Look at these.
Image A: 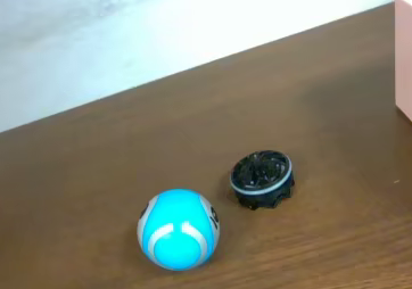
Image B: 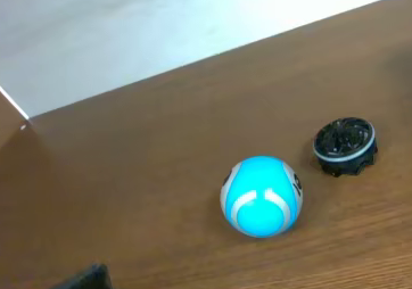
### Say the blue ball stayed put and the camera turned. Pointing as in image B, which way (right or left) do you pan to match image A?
Right

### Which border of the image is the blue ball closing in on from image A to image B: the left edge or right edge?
Right edge

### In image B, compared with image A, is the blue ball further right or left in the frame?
Right

